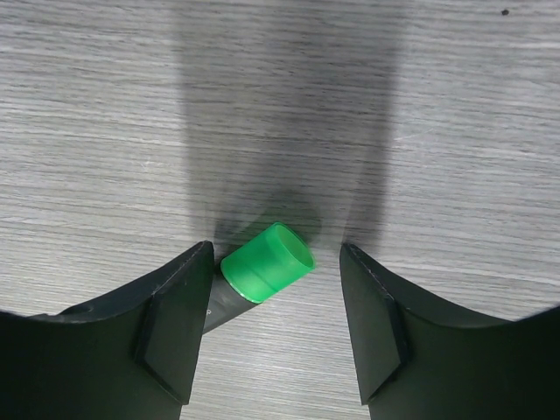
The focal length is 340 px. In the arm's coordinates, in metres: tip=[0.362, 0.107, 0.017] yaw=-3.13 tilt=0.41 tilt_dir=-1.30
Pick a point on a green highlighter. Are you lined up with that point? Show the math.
Green highlighter: pixel (265, 262)
Where the gripper would land: (274, 250)
Offset right in the image ~ -0.002 m
Offset up in the image ~ 0.002 m
Image right, in the arm's axes = (cos(yaw), sin(yaw)) = (cos(-3.13), sin(-3.13)) = (-1.000, -0.012)
Image up, in the arm's axes = (-sin(yaw), cos(yaw)) = (0.012, -1.000)
Move = offset right * image right + offset up * image up = -0.002 * (-1.000, -0.012) + 0.002 * (0.012, -1.000) = (0.002, -0.002) m
New position = tip + move = (0.362, 0.107) + (0.002, -0.002) = (0.364, 0.105) m
Length of the move = sqrt(0.002**2 + (-0.002)**2) = 0.003 m
Lined up (within 0.02 m)? 0.003 < 0.02, so yes
